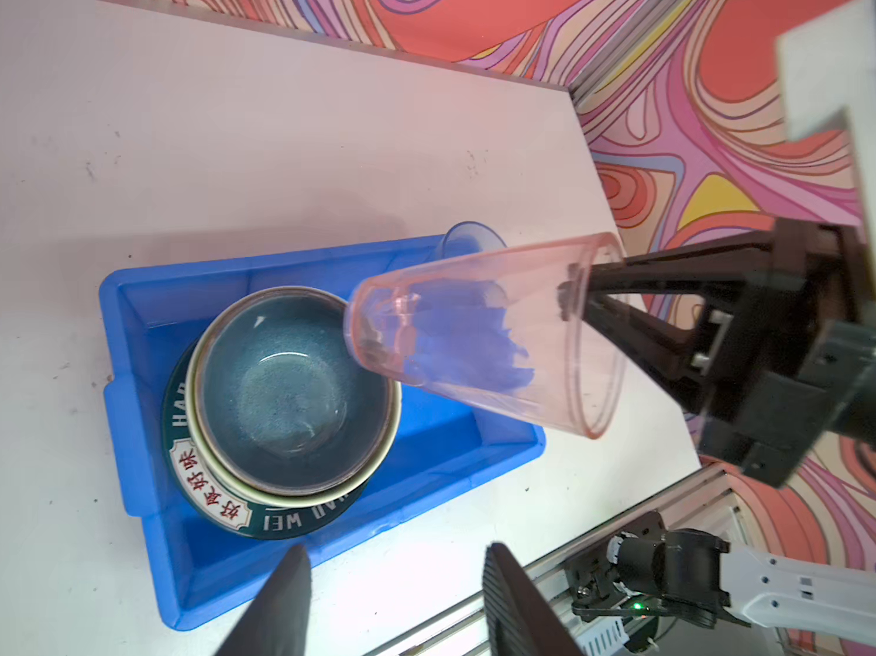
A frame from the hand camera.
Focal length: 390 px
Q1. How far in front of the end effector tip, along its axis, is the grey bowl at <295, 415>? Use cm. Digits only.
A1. 21.0

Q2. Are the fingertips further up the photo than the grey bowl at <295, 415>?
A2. no

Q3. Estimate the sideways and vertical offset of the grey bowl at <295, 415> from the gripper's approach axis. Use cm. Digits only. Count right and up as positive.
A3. -8.3, -11.0

